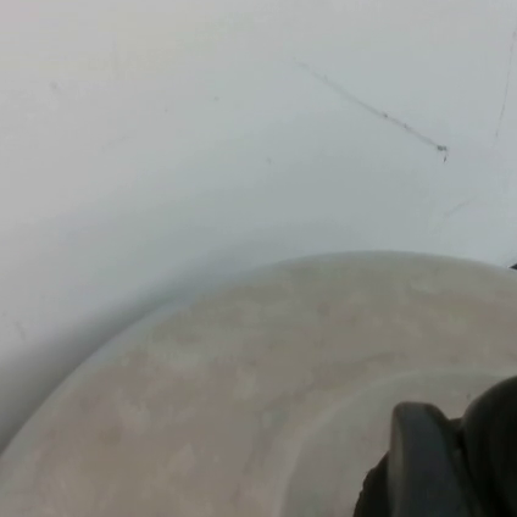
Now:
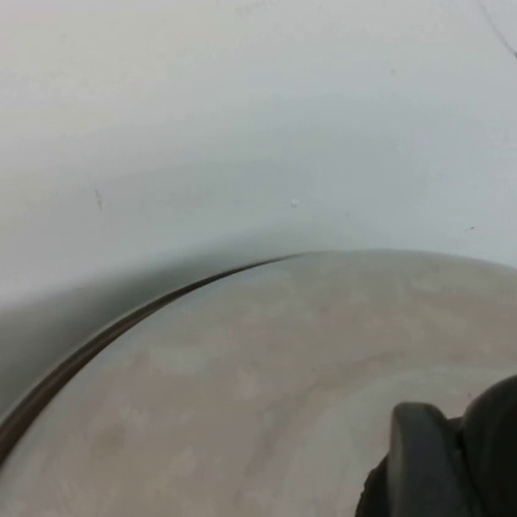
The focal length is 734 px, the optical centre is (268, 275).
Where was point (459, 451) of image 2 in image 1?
on the gripper
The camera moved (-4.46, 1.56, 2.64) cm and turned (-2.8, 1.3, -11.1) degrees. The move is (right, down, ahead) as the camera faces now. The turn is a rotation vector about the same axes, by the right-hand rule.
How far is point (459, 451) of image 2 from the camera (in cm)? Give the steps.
Same point in image 1: it moves with the camera, so can't triangulate
Depth ≈ 9.4 cm
